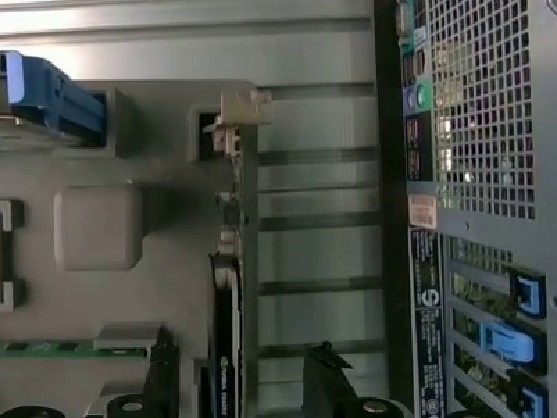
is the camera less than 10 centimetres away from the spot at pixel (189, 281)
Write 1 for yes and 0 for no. 0
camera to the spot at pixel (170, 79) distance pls About 32.0 centimetres
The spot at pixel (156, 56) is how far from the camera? About 32.3 centimetres
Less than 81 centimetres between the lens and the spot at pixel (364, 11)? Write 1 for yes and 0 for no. 1
